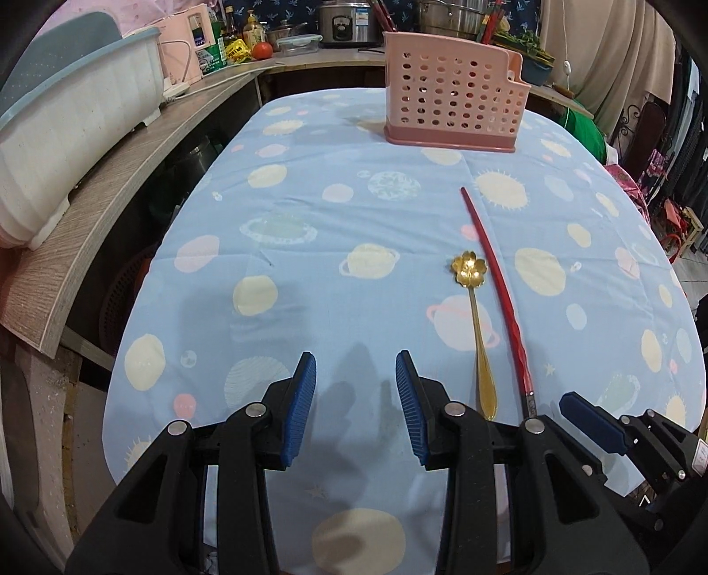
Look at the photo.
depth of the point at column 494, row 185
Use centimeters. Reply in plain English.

From where the picture was taken, the point at column 494, row 185 is about 25.2 cm away.

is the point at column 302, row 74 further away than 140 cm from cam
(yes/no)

no

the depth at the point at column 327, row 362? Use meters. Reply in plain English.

The camera sees the point at column 327, row 362 at a depth of 0.161 m.

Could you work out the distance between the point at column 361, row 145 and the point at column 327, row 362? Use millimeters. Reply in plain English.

The point at column 361, row 145 and the point at column 327, row 362 sit about 259 mm from each other.

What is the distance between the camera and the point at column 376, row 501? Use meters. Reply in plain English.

The camera sees the point at column 376, row 501 at a depth of 0.114 m.

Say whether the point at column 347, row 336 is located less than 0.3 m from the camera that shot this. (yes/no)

yes

